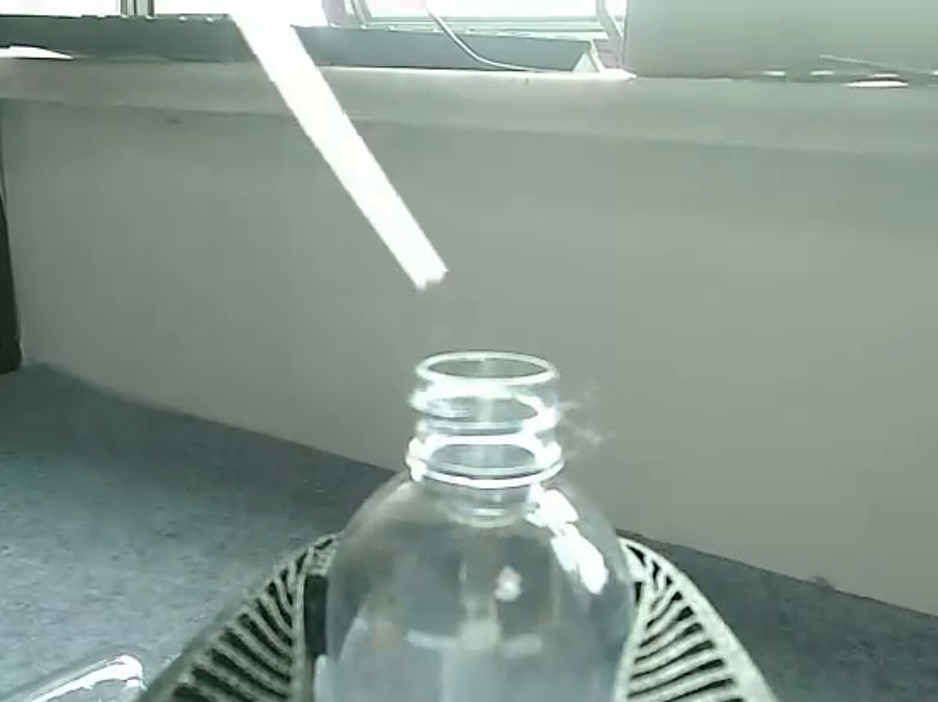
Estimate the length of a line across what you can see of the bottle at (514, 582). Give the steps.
Real size ≈ 4.3 cm
Edge pixels: (329, 582), (630, 582)
Size in the image = 630 − 329 = 301 px
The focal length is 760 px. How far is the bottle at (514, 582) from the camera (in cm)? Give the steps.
Distance from the camera = focal length × real size / size in the image = 760 × 4.3 / 301 = 10.9 cm
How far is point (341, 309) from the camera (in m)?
0.561
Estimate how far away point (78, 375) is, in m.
0.717
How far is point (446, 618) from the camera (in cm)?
10.3
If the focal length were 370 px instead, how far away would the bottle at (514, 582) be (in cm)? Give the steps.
Distance from the camera = focal length × real size / size in the image = 370 × 4.3 / 301 = 5.3 cm
